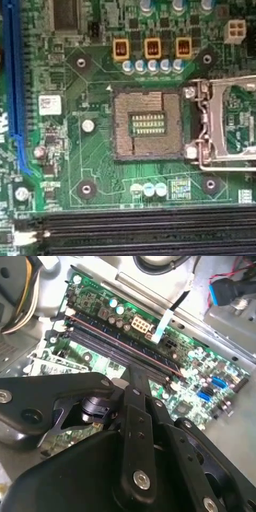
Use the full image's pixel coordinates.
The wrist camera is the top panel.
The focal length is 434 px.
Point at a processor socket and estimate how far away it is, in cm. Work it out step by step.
Pixel: (153, 124)
Endpoints: (147, 89), (147, 159)
Size in pixels = 159 - 89 = 70 px
Actual size ≈ 4.2 cm
Depth = focal length · actual size / size in pixels = 434 · 4.2 / 70 = 26.0 cm
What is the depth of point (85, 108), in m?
0.259
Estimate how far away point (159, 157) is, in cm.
26.0
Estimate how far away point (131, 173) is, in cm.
26.2
